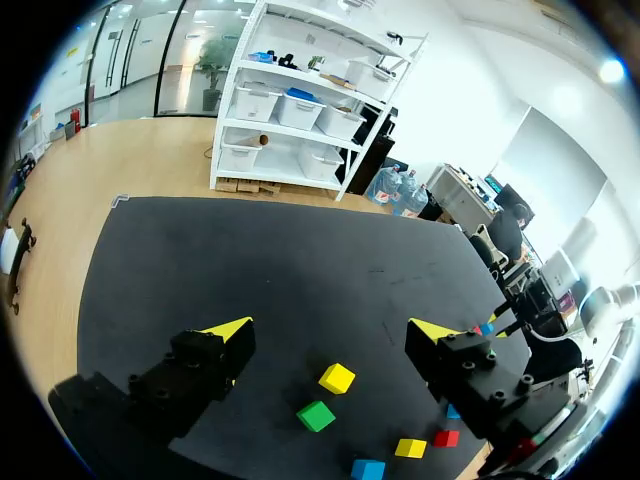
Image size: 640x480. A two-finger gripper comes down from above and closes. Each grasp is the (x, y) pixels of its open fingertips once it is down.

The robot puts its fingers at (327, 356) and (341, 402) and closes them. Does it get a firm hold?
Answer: Yes

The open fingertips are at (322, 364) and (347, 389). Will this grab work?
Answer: Yes

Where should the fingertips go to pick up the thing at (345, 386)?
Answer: [[316, 369], [349, 389]]

